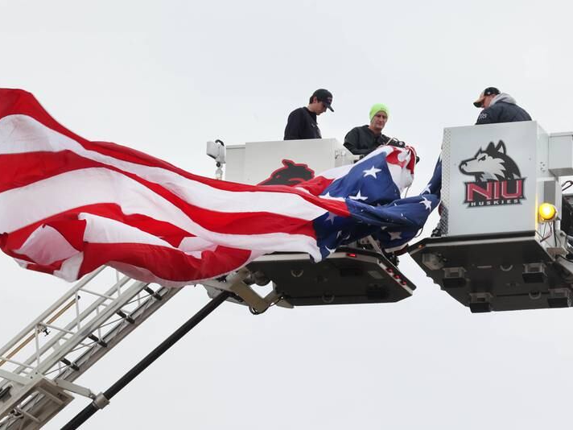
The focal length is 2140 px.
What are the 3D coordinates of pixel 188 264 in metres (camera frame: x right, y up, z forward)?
(-1.42, -0.72, 31.14)

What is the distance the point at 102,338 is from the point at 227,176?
11.5 feet

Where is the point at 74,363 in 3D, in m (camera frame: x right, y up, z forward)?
(-3.56, -2.49, 35.91)

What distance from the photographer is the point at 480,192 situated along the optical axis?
33.2 m

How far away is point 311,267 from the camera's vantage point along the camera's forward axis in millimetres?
34656

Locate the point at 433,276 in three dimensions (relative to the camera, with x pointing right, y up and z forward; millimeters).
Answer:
(2373, -995, 34589)

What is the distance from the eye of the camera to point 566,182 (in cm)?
3380

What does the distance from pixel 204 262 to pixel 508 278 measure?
558 cm

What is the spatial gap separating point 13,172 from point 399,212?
686cm

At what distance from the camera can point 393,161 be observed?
34.3 metres

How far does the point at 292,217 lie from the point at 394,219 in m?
1.85

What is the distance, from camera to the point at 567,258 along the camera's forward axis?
33679mm

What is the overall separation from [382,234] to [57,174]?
6.24m

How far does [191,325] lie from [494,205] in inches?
215

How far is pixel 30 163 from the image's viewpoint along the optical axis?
29835mm

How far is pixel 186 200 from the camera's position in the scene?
31831mm

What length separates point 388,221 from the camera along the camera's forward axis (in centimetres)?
3331

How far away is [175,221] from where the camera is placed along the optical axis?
31.6 m
